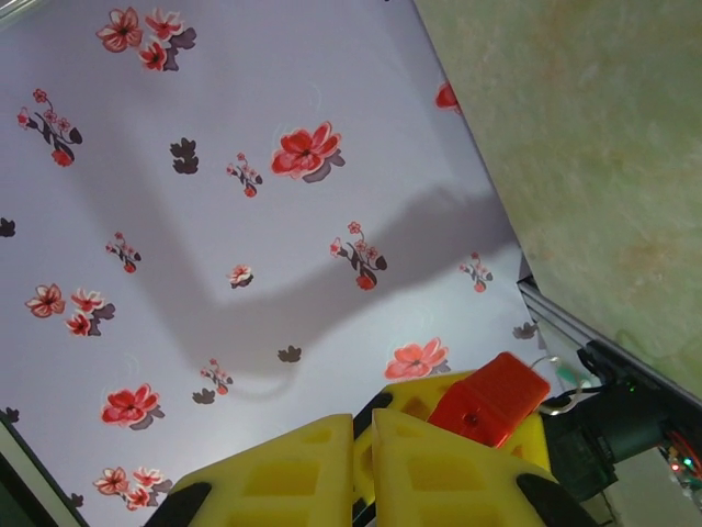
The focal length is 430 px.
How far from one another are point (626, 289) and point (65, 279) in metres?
0.810

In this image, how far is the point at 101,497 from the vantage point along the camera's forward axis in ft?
2.685

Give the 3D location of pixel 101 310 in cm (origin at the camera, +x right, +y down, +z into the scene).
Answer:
(-43.7, 7.9, 73.4)

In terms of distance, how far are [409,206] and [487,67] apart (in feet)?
0.965

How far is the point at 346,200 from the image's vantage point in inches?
27.31

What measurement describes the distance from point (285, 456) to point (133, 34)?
2.459 ft

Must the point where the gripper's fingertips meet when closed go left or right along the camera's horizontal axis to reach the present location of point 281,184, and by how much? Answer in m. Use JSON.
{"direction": "left", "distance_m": 0.119}

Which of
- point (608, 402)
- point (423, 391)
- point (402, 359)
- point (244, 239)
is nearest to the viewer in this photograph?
point (423, 391)

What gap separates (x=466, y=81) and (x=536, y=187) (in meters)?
0.154

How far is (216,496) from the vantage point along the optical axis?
6.1 centimetres

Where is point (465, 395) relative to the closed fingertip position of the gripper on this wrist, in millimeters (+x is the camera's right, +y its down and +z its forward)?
(33, 5, 40)

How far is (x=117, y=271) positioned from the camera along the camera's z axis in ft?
2.357

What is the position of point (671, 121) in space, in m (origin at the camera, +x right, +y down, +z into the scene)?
(0.173, -0.078, 0.230)

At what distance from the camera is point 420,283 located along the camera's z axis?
724 millimetres

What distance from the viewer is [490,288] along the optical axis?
2.379ft

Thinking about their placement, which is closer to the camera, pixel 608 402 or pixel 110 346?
pixel 608 402

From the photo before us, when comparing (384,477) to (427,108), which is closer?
(384,477)

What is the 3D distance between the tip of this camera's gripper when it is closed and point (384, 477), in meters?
0.025

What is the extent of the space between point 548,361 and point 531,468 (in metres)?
0.771

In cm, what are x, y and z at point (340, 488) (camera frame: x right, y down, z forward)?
(-0.2, 3.4, 6.4)

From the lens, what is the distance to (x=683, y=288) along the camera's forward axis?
0.289 metres

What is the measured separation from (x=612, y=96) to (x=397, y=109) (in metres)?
0.429

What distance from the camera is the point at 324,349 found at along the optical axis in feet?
2.463

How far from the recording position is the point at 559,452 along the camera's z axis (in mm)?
388

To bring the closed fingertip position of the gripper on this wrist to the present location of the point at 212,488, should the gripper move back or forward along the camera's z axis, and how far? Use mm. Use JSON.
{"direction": "back", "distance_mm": 30}

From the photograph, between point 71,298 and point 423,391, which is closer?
point 423,391

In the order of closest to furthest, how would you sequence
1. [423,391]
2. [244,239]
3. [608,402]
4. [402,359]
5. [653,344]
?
[423,391] → [653,344] → [608,402] → [244,239] → [402,359]
